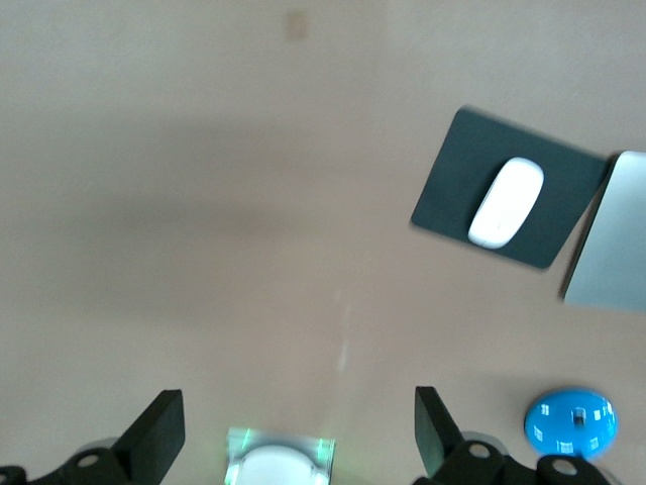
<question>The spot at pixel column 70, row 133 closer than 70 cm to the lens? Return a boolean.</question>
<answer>True</answer>
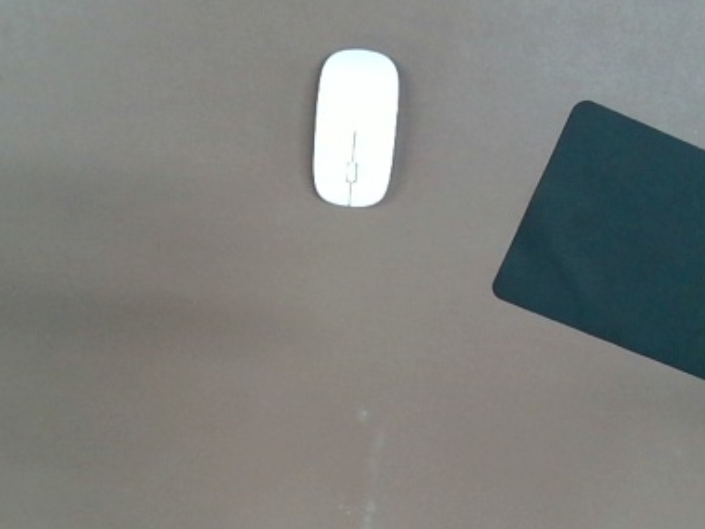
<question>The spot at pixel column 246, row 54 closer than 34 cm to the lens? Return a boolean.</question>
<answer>False</answer>
